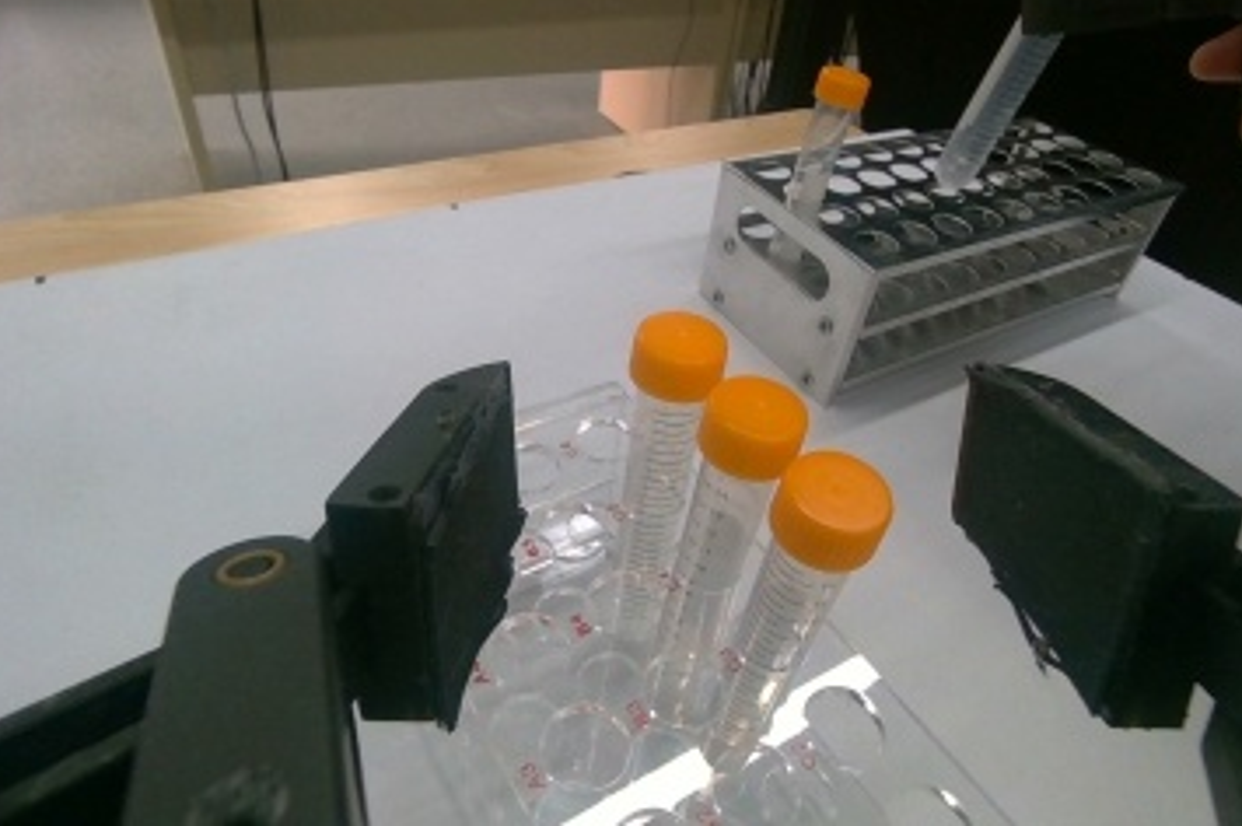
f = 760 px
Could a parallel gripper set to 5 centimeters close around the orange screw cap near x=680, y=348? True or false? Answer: true
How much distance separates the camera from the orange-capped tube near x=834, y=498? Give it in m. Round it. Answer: 0.14 meters
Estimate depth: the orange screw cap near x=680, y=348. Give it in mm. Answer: 163 millimeters
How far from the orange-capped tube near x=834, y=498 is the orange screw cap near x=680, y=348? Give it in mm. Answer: 48 millimeters
